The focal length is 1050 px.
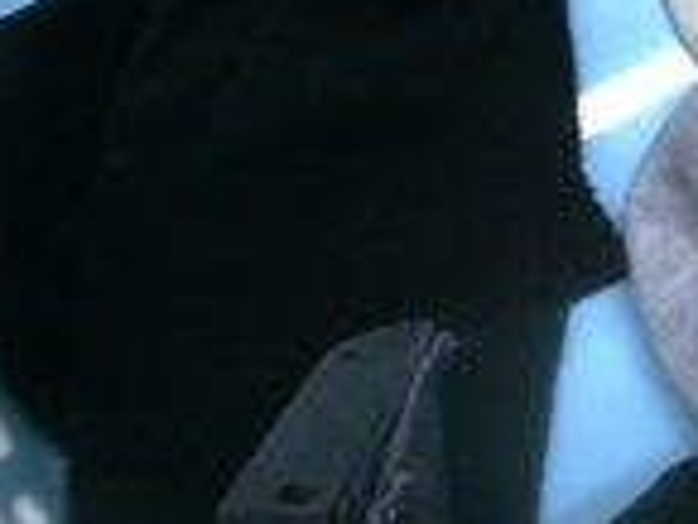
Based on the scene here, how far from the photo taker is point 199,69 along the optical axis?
18.4cm

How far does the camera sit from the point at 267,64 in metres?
0.183

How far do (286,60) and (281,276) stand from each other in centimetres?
3.6

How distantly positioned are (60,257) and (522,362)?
0.253 feet

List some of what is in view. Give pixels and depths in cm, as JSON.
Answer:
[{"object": "black sock", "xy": [300, 170], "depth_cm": 18.3}]

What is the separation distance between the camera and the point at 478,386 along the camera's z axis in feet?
0.598

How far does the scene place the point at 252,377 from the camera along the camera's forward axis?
179mm

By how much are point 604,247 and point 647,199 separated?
1.2 cm

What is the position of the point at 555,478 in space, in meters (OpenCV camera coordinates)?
(0.037, 0.039, 0.183)

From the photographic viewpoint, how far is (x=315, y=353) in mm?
180

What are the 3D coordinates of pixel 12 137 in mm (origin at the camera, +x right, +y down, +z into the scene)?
(-48, -18, 172)

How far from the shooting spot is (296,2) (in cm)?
18.3

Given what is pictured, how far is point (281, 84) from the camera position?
7.19 inches

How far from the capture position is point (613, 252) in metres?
0.187
